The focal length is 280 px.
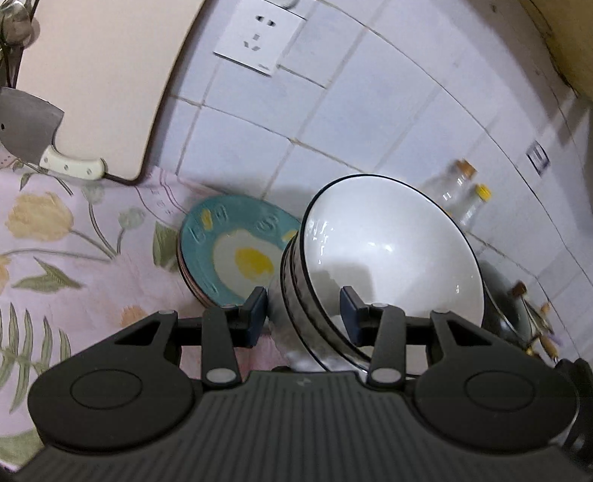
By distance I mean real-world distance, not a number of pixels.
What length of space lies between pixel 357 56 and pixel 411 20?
10.3 centimetres

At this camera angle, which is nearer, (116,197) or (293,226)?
(116,197)

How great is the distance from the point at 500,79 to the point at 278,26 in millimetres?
391

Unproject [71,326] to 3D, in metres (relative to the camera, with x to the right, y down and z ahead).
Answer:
(-0.211, 0.083, 0.192)

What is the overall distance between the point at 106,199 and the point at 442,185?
1.788ft

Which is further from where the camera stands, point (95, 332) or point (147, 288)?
point (147, 288)

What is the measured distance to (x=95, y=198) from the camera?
0.297 metres

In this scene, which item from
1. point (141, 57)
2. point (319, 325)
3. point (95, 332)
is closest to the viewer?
point (319, 325)

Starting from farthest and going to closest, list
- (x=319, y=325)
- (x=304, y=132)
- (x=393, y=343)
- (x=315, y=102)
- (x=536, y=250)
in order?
(x=536, y=250), (x=304, y=132), (x=315, y=102), (x=319, y=325), (x=393, y=343)

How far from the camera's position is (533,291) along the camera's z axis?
2.970 ft

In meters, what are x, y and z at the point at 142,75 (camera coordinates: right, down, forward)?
(-0.192, -0.201, 0.264)

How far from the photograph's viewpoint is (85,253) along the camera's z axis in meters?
0.248

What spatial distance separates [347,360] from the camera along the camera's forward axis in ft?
0.357

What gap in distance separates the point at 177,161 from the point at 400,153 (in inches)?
14.46

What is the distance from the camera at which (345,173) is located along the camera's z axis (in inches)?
18.02

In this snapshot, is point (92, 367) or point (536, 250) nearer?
point (92, 367)

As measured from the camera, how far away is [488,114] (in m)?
0.389

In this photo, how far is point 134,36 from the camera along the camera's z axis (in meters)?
0.229

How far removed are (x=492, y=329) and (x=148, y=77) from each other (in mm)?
758

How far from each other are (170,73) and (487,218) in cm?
72.5

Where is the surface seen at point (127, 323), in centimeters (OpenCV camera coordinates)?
(-16.5, 8.2, 23.1)

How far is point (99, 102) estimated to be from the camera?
0.266m

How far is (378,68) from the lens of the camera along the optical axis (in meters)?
0.335
